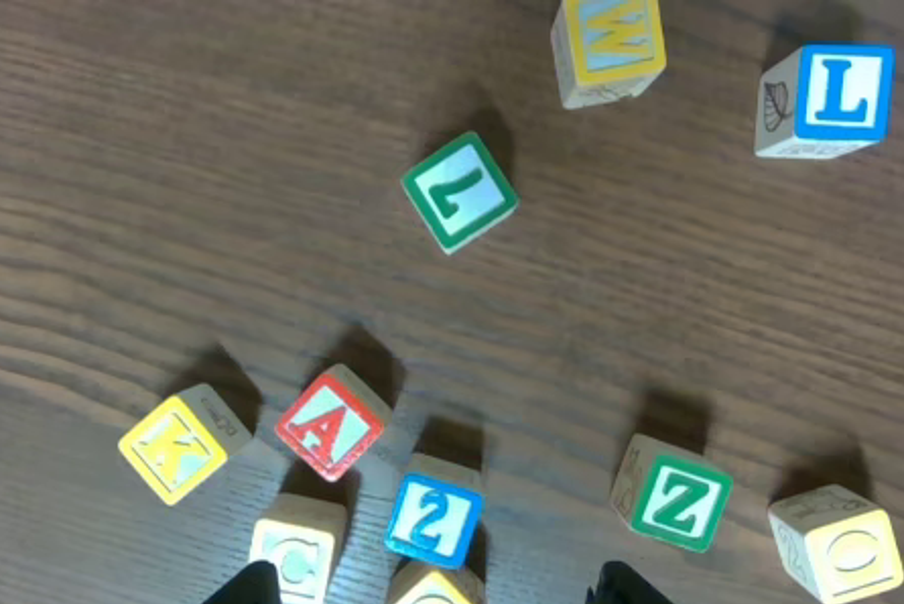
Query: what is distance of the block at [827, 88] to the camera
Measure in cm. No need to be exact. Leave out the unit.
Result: 21
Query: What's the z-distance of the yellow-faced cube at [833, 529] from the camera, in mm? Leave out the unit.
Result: 231
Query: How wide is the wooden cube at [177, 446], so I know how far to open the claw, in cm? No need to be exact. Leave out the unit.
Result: 4
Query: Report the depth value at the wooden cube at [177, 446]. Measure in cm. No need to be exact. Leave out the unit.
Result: 24
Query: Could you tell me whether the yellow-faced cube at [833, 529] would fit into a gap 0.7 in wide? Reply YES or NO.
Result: NO
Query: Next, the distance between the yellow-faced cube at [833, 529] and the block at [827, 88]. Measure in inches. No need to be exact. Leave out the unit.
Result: 6
